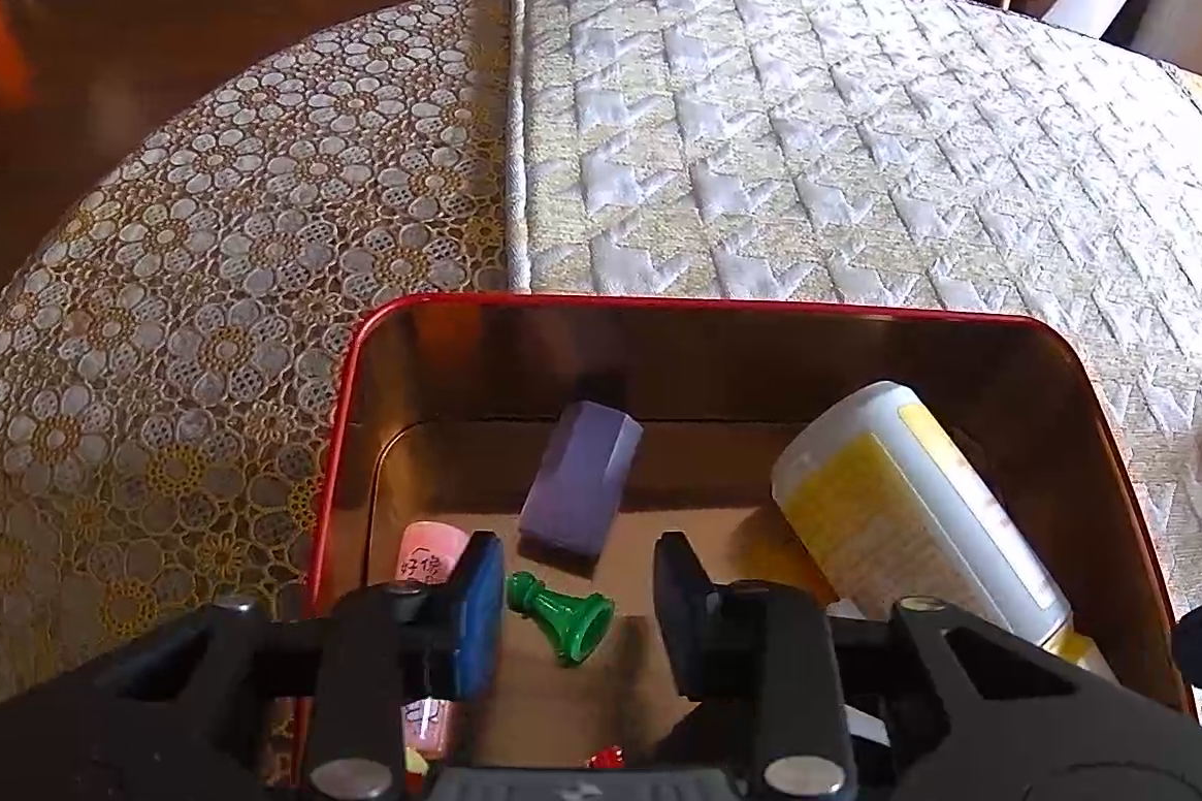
the purple block width, estimated ... 2.1 cm
camera-to-red-rimmed metal tray distance ... 19.4 cm
the purple block length ... 3.8 cm
camera-to-purple block distance ... 18.7 cm
